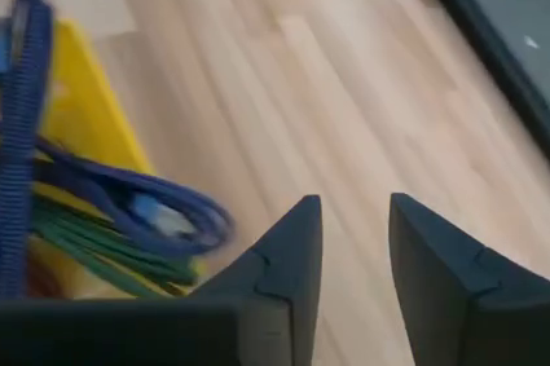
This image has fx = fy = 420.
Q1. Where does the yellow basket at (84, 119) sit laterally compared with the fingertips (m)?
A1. 0.141 to the left

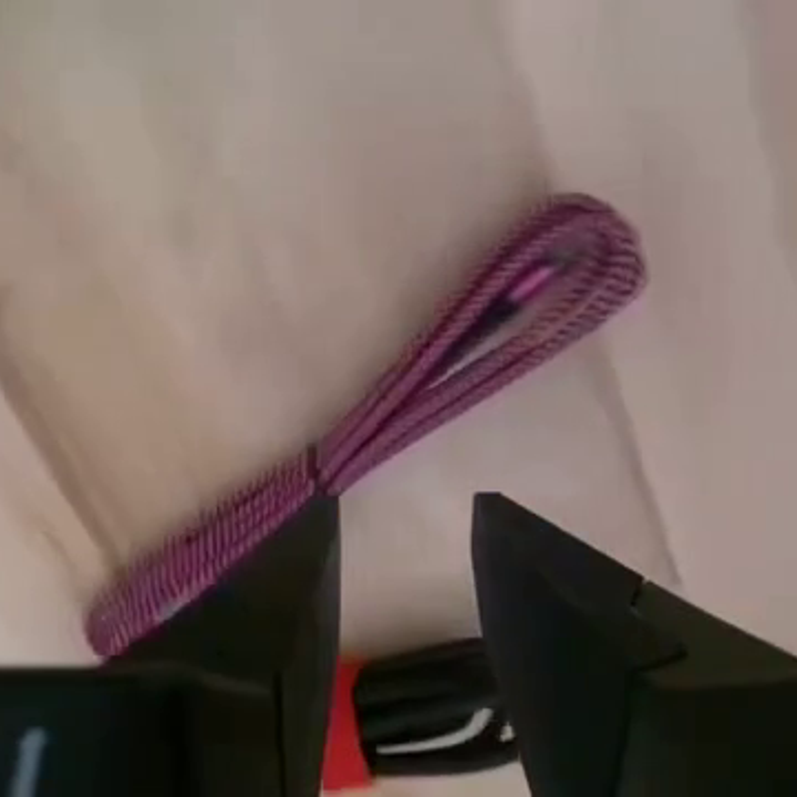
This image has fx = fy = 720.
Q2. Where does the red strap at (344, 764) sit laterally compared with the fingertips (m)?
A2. 0.011 to the left

